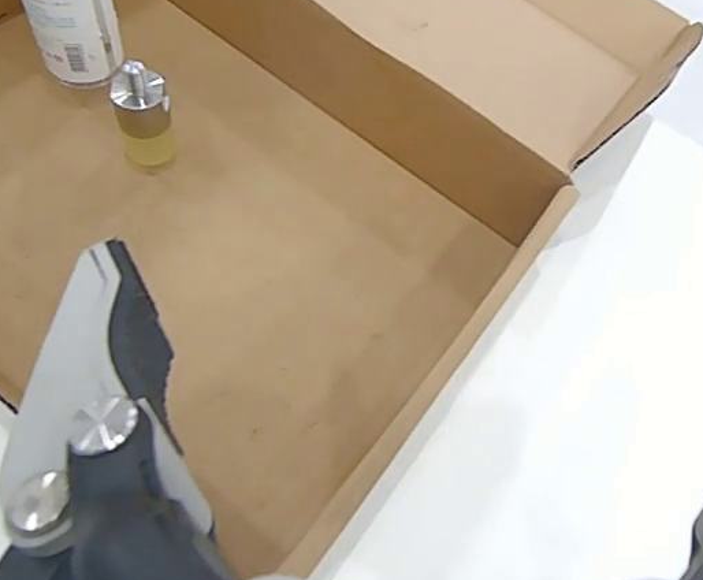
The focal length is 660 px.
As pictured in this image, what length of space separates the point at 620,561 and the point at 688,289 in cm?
15.9

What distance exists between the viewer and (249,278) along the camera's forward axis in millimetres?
345

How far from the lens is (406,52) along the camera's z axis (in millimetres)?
339

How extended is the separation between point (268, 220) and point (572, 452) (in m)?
0.195

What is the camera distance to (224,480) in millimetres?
302

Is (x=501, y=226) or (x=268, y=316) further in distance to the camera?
(x=501, y=226)

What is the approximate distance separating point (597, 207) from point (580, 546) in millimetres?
192

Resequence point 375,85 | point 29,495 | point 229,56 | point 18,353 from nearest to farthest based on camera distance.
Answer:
point 29,495
point 18,353
point 375,85
point 229,56

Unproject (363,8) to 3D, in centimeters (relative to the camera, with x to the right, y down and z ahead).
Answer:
(0.2, -15.5, 35.4)

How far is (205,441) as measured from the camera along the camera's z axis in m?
0.309

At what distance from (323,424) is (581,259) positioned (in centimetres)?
16.9

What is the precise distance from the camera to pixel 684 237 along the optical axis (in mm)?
379

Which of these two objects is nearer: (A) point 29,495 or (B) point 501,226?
(A) point 29,495

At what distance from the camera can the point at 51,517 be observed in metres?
0.092

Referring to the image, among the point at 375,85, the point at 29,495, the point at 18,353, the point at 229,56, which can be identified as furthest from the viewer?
the point at 229,56

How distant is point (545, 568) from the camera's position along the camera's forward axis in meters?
0.293

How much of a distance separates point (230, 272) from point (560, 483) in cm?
19.0

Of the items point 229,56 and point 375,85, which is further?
point 229,56

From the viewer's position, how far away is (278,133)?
1.267 ft

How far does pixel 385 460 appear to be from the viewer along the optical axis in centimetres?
24.1

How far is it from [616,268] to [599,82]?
0.134 m

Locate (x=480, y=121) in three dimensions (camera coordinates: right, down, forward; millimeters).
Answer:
(63, -86, 326)

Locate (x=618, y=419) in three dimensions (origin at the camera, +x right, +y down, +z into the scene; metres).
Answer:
(0.133, 0.068, 0.326)
